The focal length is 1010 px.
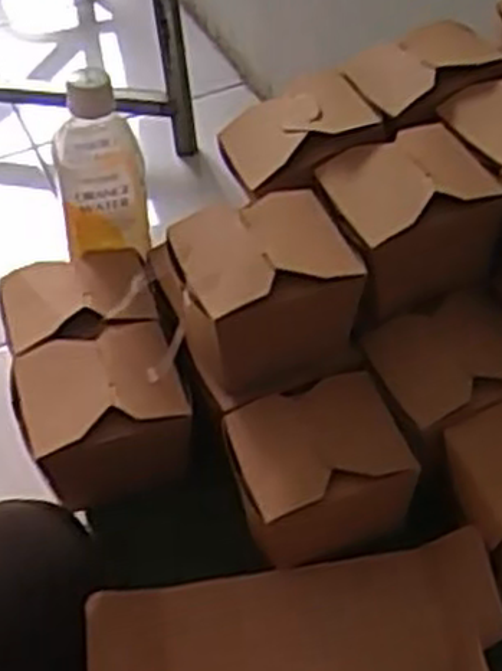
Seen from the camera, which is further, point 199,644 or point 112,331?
point 112,331

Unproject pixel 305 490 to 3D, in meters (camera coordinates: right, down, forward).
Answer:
(0.031, 0.088, 0.576)

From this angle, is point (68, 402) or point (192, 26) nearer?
point (68, 402)

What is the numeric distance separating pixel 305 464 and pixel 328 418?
0.127 ft

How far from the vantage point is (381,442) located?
586 millimetres

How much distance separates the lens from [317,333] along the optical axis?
2.027 ft

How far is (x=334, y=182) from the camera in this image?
0.632 m

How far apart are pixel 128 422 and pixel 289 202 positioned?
0.166 meters

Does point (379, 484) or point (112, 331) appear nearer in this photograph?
point (379, 484)

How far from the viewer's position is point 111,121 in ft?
2.391

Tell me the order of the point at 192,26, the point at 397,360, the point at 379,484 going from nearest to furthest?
the point at 379,484 < the point at 397,360 < the point at 192,26

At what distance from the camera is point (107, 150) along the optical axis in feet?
2.417

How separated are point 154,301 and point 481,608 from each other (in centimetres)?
28.2

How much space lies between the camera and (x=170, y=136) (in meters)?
1.622

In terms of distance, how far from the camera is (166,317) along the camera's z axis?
2.201 feet

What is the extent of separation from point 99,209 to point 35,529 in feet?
0.736

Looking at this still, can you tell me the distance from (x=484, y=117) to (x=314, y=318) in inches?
7.54

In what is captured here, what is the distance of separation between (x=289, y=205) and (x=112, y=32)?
1.683 metres

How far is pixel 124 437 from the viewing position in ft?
2.039

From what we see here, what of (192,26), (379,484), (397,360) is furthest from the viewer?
(192,26)

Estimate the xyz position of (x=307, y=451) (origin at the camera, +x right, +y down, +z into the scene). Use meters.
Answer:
(0.033, 0.067, 0.592)

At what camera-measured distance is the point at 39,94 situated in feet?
5.444

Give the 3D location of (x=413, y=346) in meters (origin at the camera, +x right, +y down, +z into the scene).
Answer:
(0.105, 0.007, 0.649)
